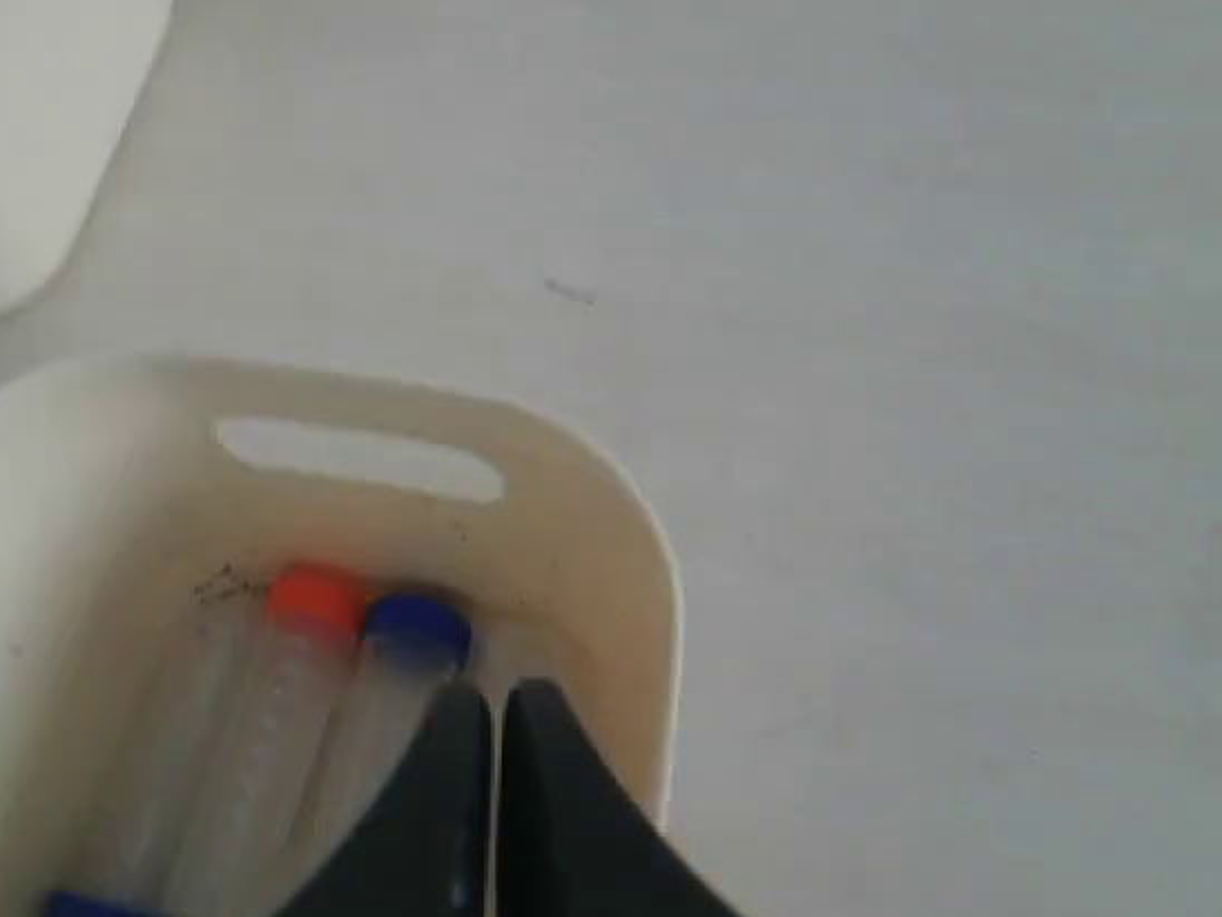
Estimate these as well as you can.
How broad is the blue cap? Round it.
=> 4 centimetres, roughly.
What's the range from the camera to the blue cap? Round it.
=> Its depth is about 34 centimetres.
